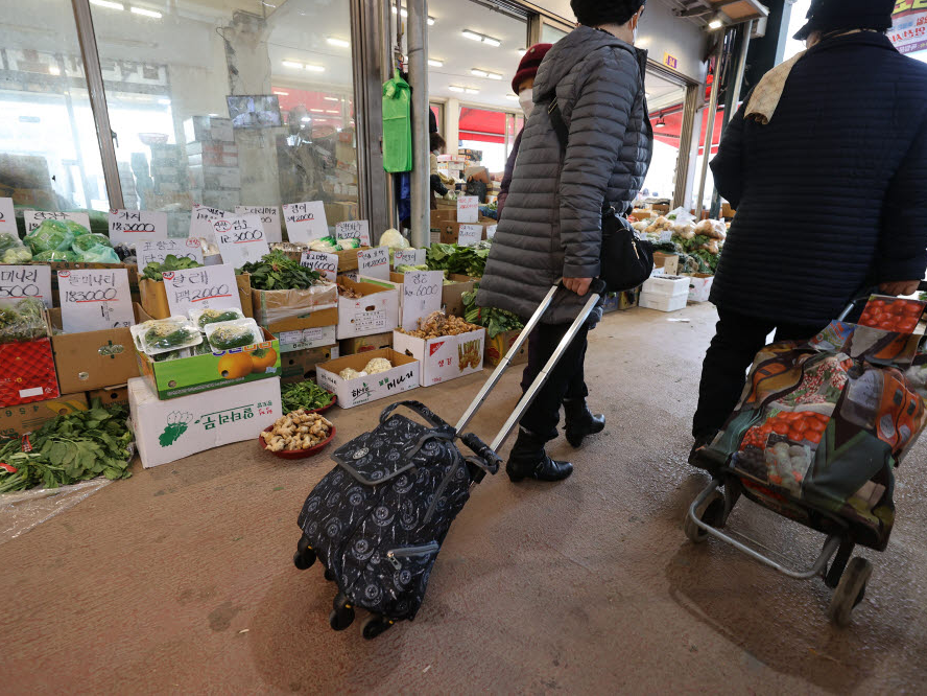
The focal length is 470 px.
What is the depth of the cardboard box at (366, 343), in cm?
337.1
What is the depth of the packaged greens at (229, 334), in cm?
233.2
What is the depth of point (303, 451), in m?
2.323
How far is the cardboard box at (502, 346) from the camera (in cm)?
365.4
